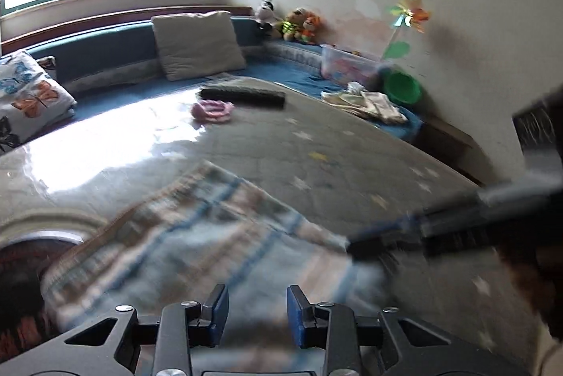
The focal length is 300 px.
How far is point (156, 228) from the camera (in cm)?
22.0
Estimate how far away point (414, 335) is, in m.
0.08
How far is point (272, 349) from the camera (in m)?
0.17
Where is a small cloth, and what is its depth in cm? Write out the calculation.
Pixel: (206, 111)
Edges: (190, 110), (231, 112)
Apparent size = √((231 - 190)² + (112 - 110)²) = 41 px
True size ≈ 6.5 cm
Distance = focal length × true size / apparent size = 300 × 6.5 / 41 = 47.6 cm
